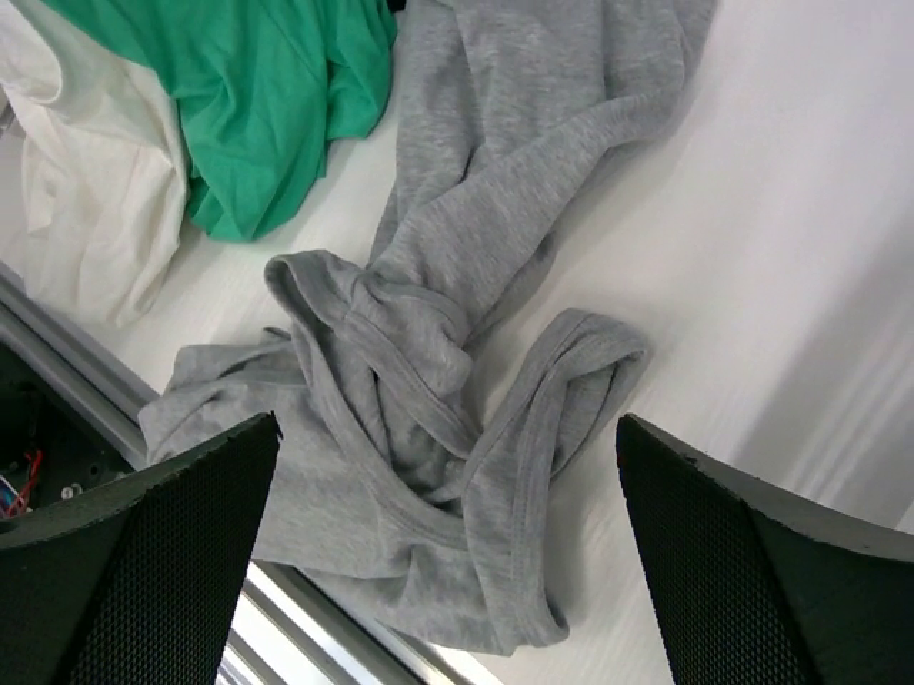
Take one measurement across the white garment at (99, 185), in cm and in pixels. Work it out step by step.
Real span ≈ 18.0 cm
Endpoints: (81, 33), (117, 324)
Span in the image = sqrt((117 - 81)^2 + (324 - 33)^2) = 293 px
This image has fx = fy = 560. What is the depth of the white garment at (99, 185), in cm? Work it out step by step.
Distance from the camera = focal length * real span / span in the image = 560 * 18.0 / 293 = 34.4 cm
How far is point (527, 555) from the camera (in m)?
0.23
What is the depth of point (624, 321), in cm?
27.5
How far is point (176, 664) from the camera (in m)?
0.10
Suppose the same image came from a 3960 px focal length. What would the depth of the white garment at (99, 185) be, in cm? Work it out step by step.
Distance from the camera = focal length * real span / span in the image = 3960 * 18.0 / 293 = 243.3 cm
